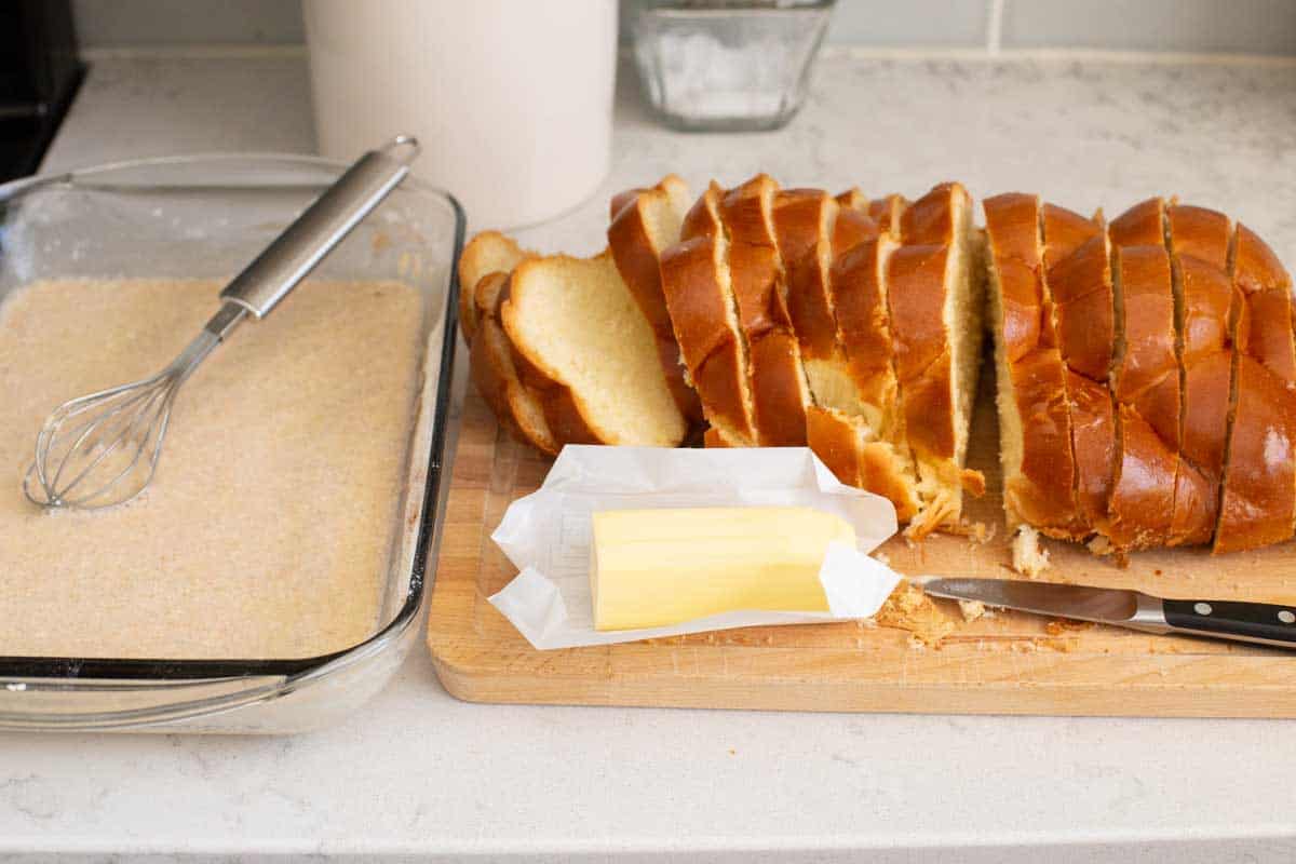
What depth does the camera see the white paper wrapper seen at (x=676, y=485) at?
Relative to the camera, the white paper wrapper seen at (x=676, y=485) sits at a depth of 0.924m.
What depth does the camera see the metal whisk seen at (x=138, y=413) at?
Relative to the camera, the metal whisk seen at (x=138, y=413) sits at a depth of 0.981m.
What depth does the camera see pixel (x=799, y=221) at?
Relative to the camera, pixel (x=799, y=221) sits at a depth of 0.953m.
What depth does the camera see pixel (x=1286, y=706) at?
Relative to the camera, pixel (x=1286, y=706) sits at a depth of 0.858m.
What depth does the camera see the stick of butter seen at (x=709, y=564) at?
Relative to the camera, the stick of butter seen at (x=709, y=564) sits at a depth of 0.862m.
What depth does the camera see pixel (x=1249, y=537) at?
Relative to the camera, pixel (x=1249, y=537) sits at a depth of 0.898m.
